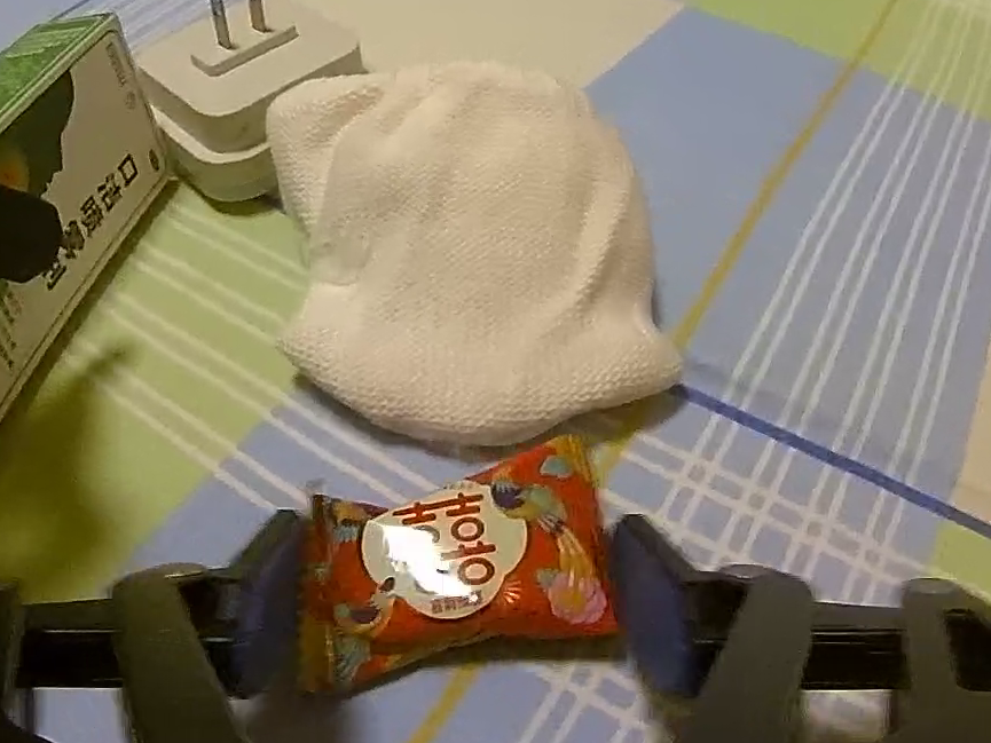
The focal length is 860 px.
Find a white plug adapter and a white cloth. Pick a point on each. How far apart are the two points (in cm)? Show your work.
White plug adapter: at (210, 76), depth ~ 23.0 cm
White cloth: at (477, 303), depth ~ 17.3 cm
Offset across the image ~ 10.0 cm
Depth offset = 23.0 - 17.3 = 5.7 cm
Straight-line distance = sqrt(offset across the image**2 + depth offset**2) = sqrt(10.0**2 + 5.7**2) = 11.5 cm
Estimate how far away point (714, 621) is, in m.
0.094
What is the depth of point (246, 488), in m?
0.175
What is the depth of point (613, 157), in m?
0.188
